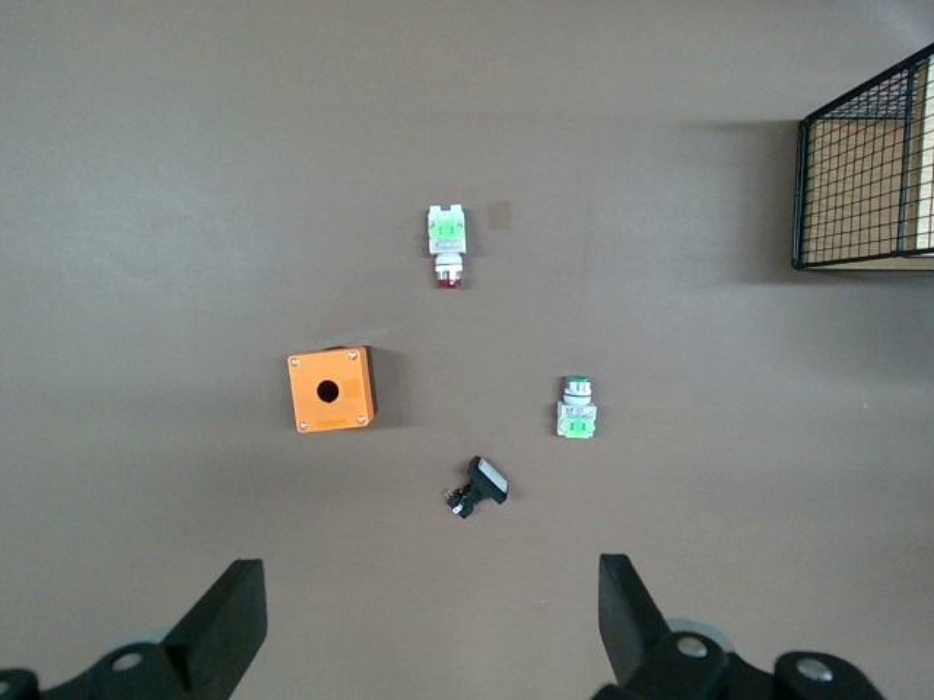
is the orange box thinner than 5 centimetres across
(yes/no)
No.
